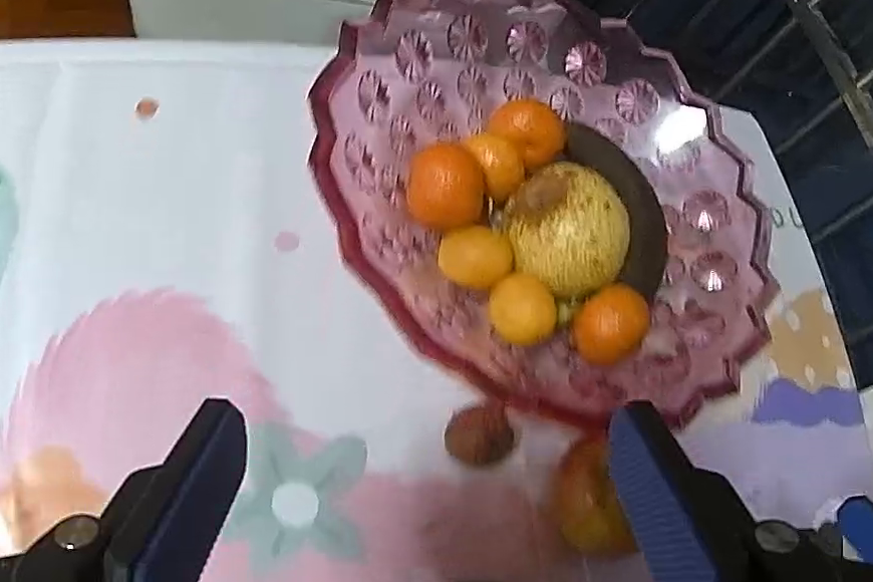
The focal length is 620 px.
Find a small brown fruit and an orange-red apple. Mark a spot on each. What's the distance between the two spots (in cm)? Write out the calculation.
Small brown fruit: at (480, 433), depth ≈ 26.7 cm
Orange-red apple: at (580, 497), depth ≈ 25.4 cm
Difference across the image ≈ 5.3 cm
Depth difference = 26.7 - 25.4 = 1.3 cm
Total distance = sqrt(difference across the image^2 + depth difference^2) = sqrt(5.3^2 + 1.3^2) = 5.5 cm
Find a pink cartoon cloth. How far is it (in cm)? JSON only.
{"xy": [73, 376], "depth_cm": 24.4}
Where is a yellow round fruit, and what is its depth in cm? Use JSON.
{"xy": [570, 231], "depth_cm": 28.6}
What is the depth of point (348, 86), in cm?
28.8
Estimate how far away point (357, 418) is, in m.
0.280
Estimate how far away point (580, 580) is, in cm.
27.5
